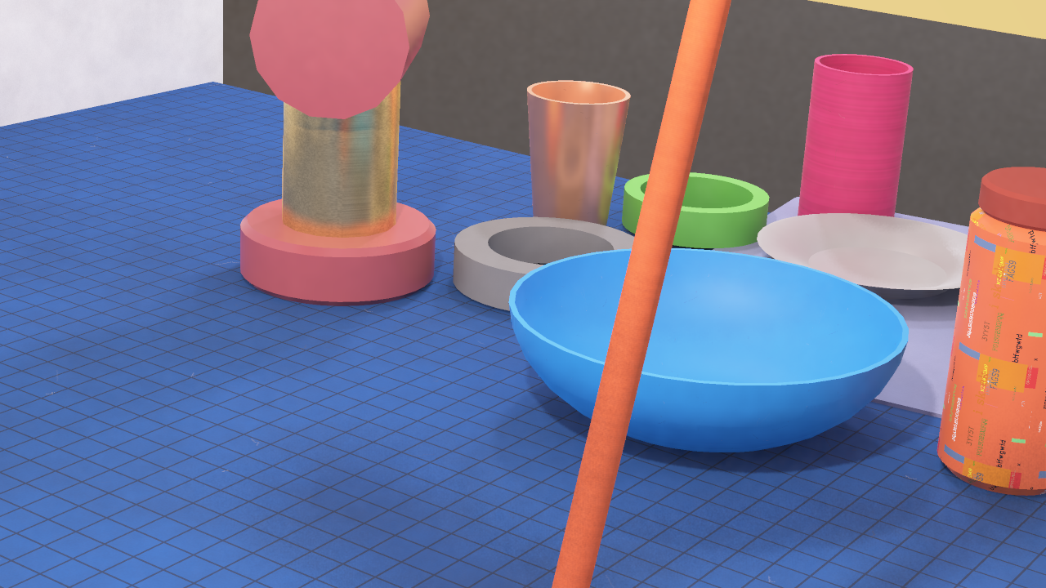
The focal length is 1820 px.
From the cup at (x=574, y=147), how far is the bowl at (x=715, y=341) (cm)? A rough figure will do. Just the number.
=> 22
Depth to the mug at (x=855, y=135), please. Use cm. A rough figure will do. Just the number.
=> 121
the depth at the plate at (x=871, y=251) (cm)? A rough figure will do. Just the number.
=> 119
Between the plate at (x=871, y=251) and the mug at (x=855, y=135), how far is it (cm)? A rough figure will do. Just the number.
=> 8
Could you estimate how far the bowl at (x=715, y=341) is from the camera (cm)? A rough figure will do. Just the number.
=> 99
